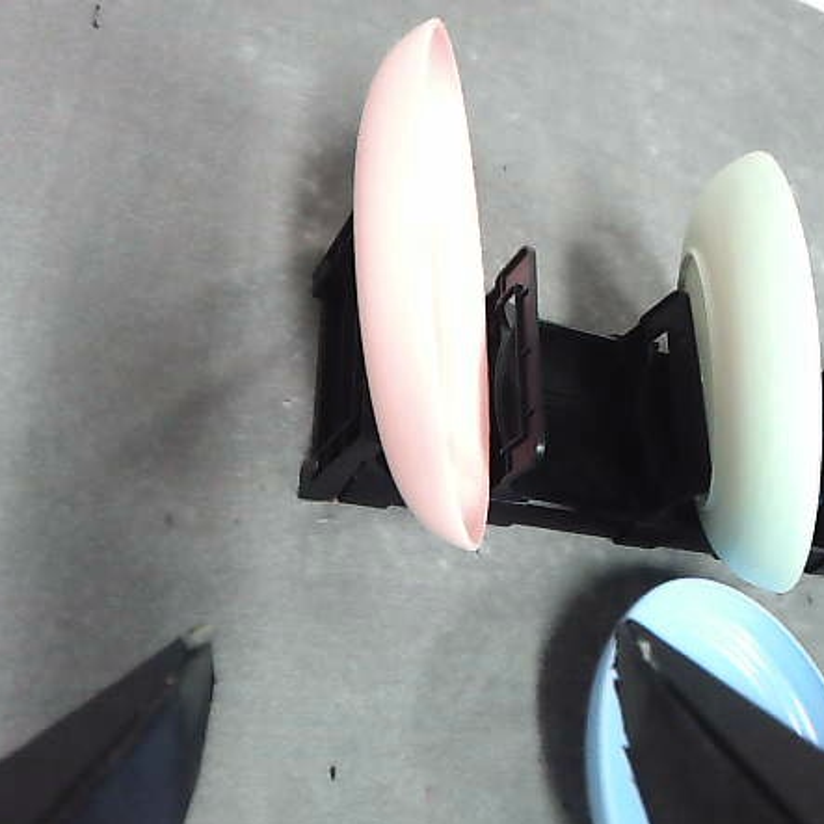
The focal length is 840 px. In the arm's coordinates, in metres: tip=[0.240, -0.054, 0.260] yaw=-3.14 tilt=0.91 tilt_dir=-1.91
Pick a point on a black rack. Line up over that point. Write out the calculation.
Black rack: at (598, 423)
Spot straight below the gripper: (167, 797)
Offset right in the picture ≈ 0.195 m
Offset up in the picture ≈ 0.189 m
Picture right, in the arm's axes = (cos(yaw), sin(yaw)) = (cos(-3.14), sin(-3.14)) = (-1.000, -0.002)
Picture up, in the arm's axes = (-sin(yaw), cos(yaw)) = (0.002, -1.000)
Move = offset right × picture right + offset up × picture up = 0.195 × (-1.000, -0.002) + 0.189 × (0.002, -1.000) = (-0.195, -0.189) m
Target = tip + move = (0.240, -0.054) + (-0.195, -0.189) = (0.045, -0.243) m
Distance to move = √((-0.195)² + (-0.189)²) = 0.272 m
Already lined up (within 0.02 m)? 0.272 ≥ 0.02, so no
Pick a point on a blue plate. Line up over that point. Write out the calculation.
Blue plate: at (705, 618)
Spot straight below the gripper: (167, 797)
Offset right in the picture ≈ 0.245 m
Offset up in the picture ≈ 0.088 m
Picture right, in the arm's axes = (cos(yaw), sin(yaw)) = (cos(-3.14), sin(-3.14)) = (-1.000, -0.002)
Picture up, in the arm's axes = (-sin(yaw), cos(yaw)) = (0.002, -1.000)
Move = offset right × picture right + offset up × picture up = 0.245 × (-1.000, -0.002) + 0.088 × (0.002, -1.000) = (-0.245, -0.088) m
Target = tip + move = (0.240, -0.054) + (-0.245, -0.088) = (-0.005, -0.142) m
Distance to move = √((-0.245)² + (-0.088)²) = 0.260 m
Already lined up (within 0.02 m)? 0.260 ≥ 0.02, so no
